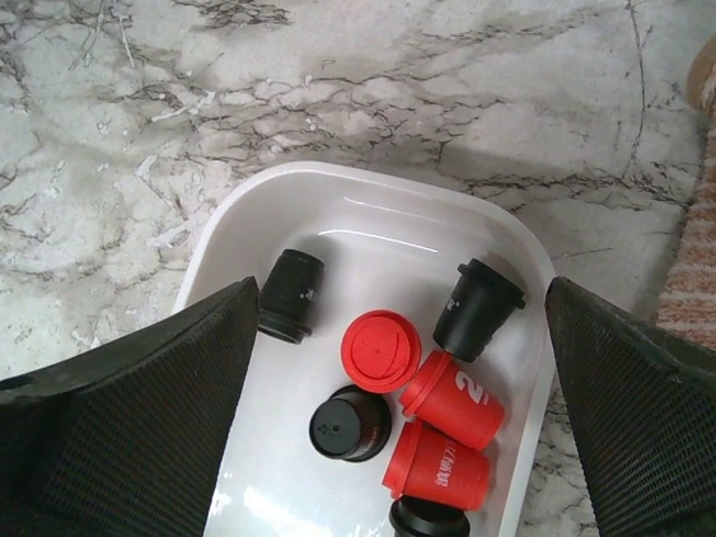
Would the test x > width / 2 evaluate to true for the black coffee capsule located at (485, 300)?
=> yes
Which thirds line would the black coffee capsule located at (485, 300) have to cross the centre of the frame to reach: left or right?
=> left
